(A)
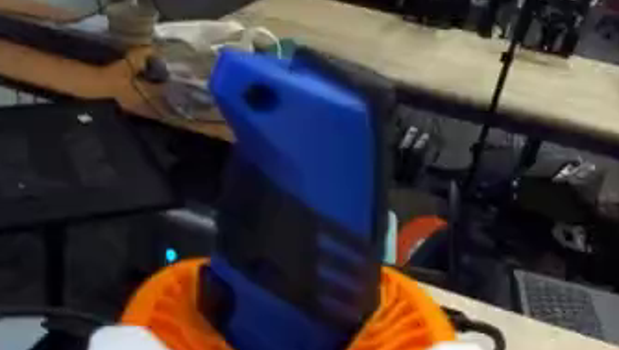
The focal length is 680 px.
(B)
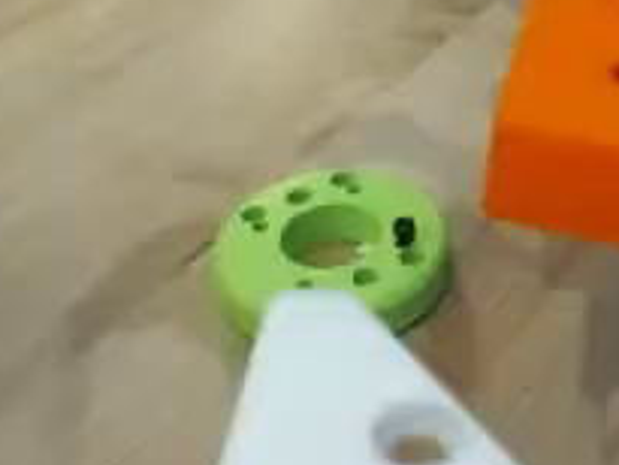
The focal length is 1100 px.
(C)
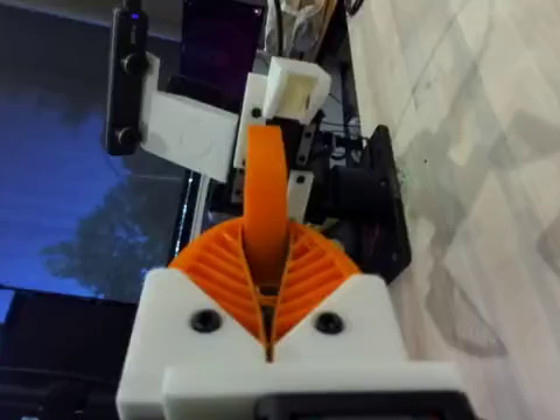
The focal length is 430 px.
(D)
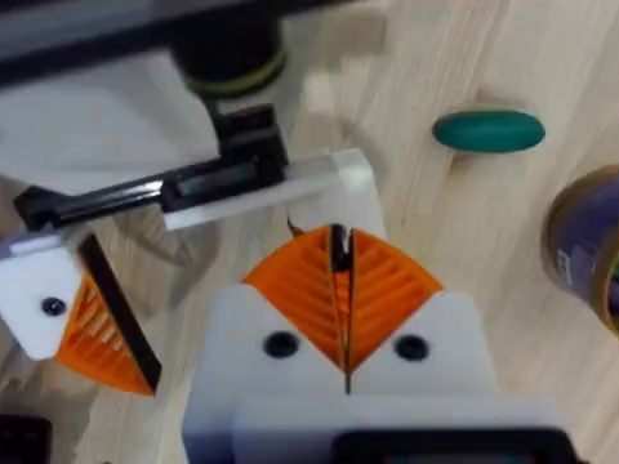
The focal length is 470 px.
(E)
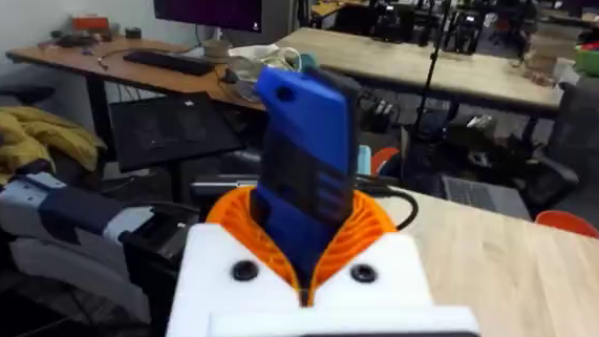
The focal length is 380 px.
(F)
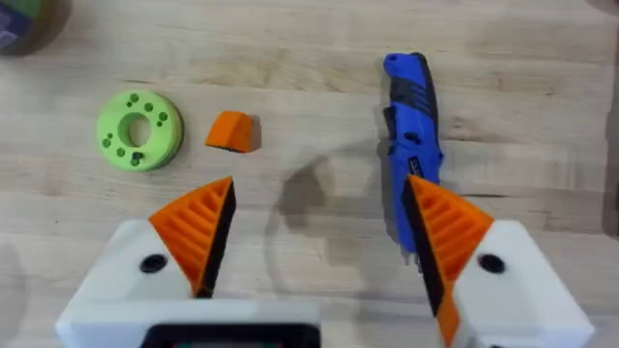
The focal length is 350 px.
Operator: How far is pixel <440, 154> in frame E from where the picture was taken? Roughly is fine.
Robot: 2.5 m
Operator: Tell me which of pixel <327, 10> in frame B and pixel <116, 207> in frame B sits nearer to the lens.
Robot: pixel <116, 207> in frame B
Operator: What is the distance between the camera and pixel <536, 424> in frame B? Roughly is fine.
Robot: 0.4 m
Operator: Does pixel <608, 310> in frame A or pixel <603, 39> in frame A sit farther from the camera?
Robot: pixel <603, 39> in frame A
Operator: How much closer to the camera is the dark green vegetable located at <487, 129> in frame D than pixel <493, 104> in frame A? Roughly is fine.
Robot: 1.6 m
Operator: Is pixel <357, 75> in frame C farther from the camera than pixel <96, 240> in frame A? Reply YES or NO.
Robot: NO
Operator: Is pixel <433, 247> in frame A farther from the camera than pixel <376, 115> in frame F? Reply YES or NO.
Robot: YES
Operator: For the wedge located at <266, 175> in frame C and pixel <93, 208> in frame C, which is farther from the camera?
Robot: pixel <93, 208> in frame C
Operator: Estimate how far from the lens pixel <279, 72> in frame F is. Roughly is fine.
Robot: 0.4 m
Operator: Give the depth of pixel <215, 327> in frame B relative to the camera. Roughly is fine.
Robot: 0.4 m
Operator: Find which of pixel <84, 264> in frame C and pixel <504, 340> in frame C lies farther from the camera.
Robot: pixel <84, 264> in frame C
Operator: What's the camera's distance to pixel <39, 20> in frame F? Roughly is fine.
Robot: 0.4 m
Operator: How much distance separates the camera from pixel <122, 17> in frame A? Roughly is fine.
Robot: 1.7 m
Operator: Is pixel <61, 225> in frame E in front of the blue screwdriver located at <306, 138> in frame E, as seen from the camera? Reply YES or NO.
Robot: NO
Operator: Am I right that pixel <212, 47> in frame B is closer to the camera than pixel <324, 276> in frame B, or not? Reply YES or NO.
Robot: NO
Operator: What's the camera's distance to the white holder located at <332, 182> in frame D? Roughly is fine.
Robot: 0.2 m
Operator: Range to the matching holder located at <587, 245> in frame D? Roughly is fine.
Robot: 0.4 m
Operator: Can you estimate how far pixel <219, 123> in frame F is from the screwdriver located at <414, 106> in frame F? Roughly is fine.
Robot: 0.2 m
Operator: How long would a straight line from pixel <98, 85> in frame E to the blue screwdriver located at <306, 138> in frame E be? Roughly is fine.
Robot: 2.3 m
